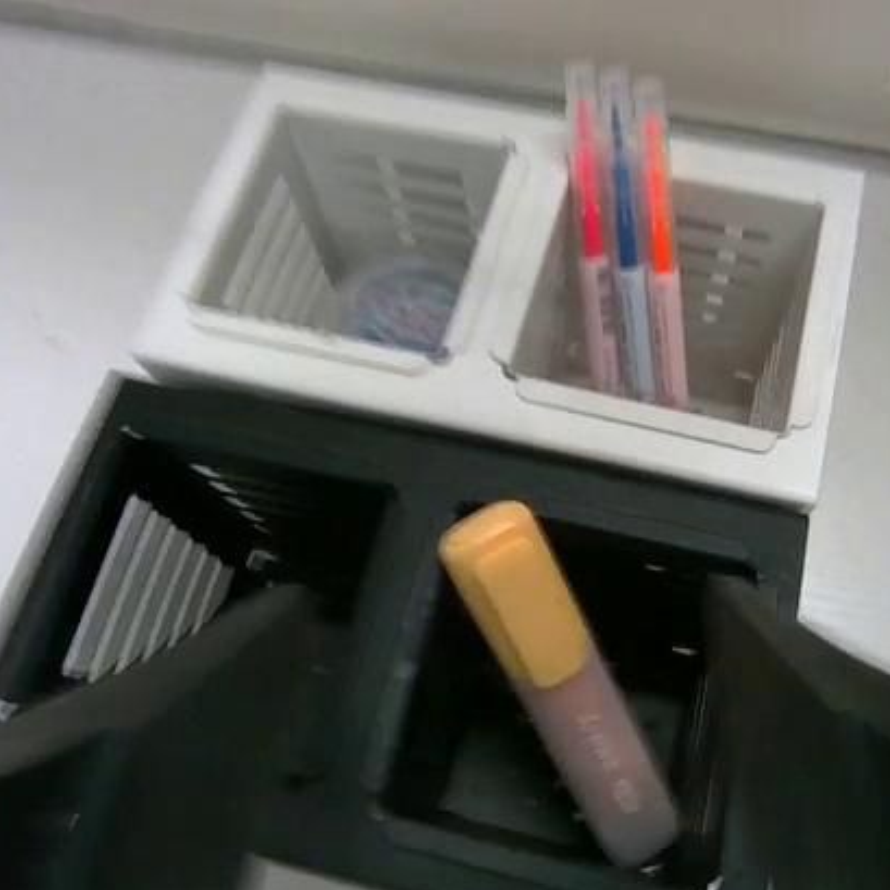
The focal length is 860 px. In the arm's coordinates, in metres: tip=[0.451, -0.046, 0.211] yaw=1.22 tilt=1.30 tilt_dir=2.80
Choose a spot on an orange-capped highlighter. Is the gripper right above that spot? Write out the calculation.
Orange-capped highlighter: pixel (497, 553)
Going straight down, the gripper lands at: (523, 683)
Gap right in the image ≈ -0.006 m
Gap up in the image ≈ 0.027 m
Image right, in the arm's axes = (cos(yaw), sin(yaw)) = (cos(1.22), sin(1.22)) = (0.344, 0.939)
Image up, in the arm's axes = (-sin(yaw), cos(yaw)) = (-0.939, 0.344)
Move = gap right × image right + gap up × image up = -0.006 × (0.344, 0.939) + 0.027 × (-0.939, 0.344) = (-0.027, 0.004) m
Target = tip + move = (0.451, -0.046) + (-0.027, 0.004) = (0.424, -0.042) m
Distance to move = √((-0.027)² + 0.004²) = 0.027 m
Lined up (within 0.02 m)? 0.027 ≥ 0.02, so no
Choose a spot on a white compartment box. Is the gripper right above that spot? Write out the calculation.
White compartment box: pixel (342, 177)
Going straight down, the gripper lands at: (523, 683)
Gap right in the image ≈ -0.060 m
Gap up in the image ≈ 0.166 m
Image right, in the arm's axes = (cos(yaw), sin(yaw)) = (cos(1.22), sin(1.22)) = (0.344, 0.939)
Image up, in the arm's axes = (-sin(yaw), cos(yaw)) = (-0.939, 0.344)
Move = gap right × image right + gap up × image up = -0.060 × (0.344, 0.939) + 0.166 × (-0.939, 0.344) = (-0.177, 0.001) m
Target = tip + move = (0.451, -0.046) + (-0.177, 0.001) = (0.274, -0.045) m
Distance to move = √((-0.177)² + 0.001²) = 0.177 m
Lined up (within 0.02 m)? 0.177 ≥ 0.02, so no
